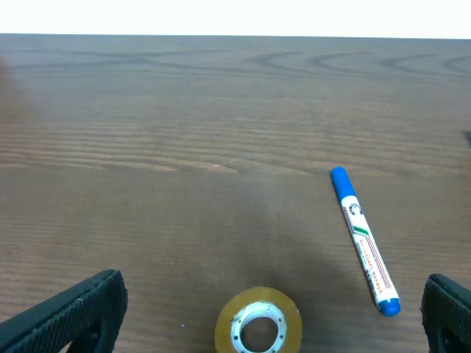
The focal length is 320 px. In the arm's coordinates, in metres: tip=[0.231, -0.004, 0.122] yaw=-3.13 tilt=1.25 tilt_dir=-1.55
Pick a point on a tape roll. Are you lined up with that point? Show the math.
Tape roll: pixel (261, 302)
Going straight down, the gripper lands: below the image
Error right in the image ~ -0.006 m
Error up in the image ~ 0.051 m
Image right, in the arm's axes = (cos(yaw), sin(yaw)) = (cos(-3.13), sin(-3.13)) = (-1.000, -0.012)
Image up, in the arm's axes = (-sin(yaw), cos(yaw)) = (0.012, -1.000)
Move = error right * image right + error up * image up = -0.006 * (-1.000, -0.012) + 0.051 * (0.012, -1.000) = (0.007, -0.051) m
Target = tip + move = (0.231, -0.004) + (0.007, -0.051) = (0.238, -0.055) m
Distance to move = sqrt(0.007**2 + (-0.051)**2) = 0.051 m
Lined up (within 0.02 m)? 0.051 >= 0.02, so no
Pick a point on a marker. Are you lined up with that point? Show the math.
Marker: pixel (377, 274)
Going straight down, the gripper lands: below the image
Error right in the image ~ 0.078 m
Error up in the image ~ 0.074 m
Image right, in the arm's axes = (cos(yaw), sin(yaw)) = (cos(-3.13), sin(-3.13)) = (-1.000, -0.012)
Image up, in the arm's axes = (-sin(yaw), cos(yaw)) = (0.012, -1.000)
Move = error right * image right + error up * image up = 0.078 * (-1.000, -0.012) + 0.074 * (0.012, -1.000) = (-0.077, -0.075) m
Target = tip + move = (0.231, -0.004) + (-0.077, -0.075) = (0.154, -0.079) m
Distance to move = sqrt((-0.077)**2 + (-0.075)**2) = 0.107 m
Lined up (within 0.02 m)? 0.107 >= 0.02, so no
